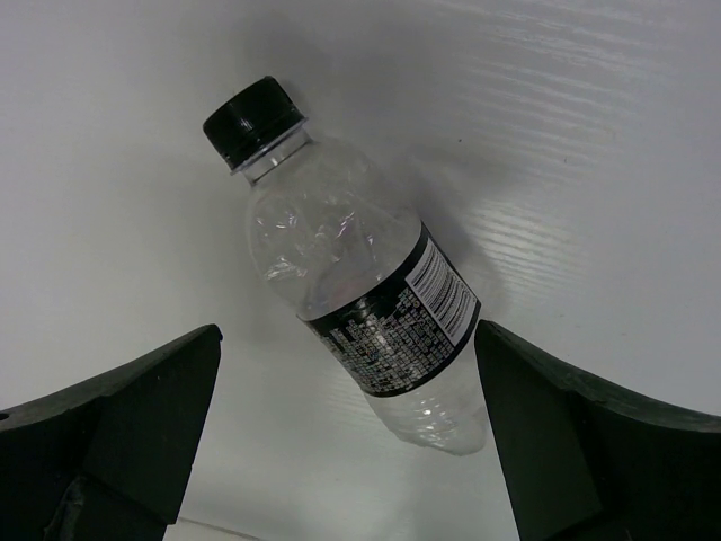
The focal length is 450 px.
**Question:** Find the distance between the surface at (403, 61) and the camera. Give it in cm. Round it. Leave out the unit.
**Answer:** 16

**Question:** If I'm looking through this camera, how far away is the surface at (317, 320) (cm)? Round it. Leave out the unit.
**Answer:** 16

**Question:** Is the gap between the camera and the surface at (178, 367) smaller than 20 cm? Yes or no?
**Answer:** yes

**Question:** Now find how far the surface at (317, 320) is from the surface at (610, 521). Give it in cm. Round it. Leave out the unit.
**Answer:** 11

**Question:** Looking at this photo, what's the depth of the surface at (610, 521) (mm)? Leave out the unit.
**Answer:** 70

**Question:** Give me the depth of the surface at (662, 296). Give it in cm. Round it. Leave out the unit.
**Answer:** 19

